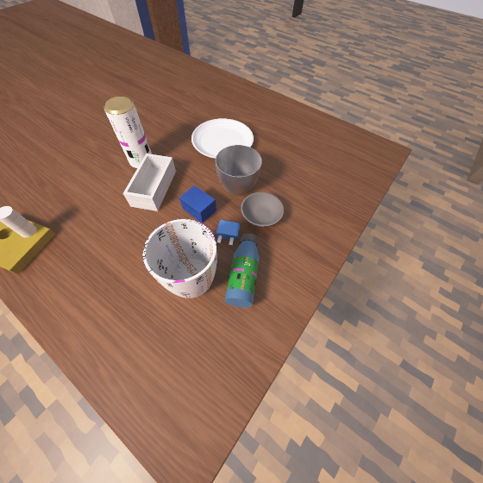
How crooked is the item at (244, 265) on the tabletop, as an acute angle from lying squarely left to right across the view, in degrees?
81

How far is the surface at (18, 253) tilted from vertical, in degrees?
89

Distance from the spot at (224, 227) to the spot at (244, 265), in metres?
0.099

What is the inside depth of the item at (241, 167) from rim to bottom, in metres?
0.066

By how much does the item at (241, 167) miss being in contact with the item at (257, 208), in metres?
0.013

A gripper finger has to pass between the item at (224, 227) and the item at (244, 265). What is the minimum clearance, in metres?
0.010

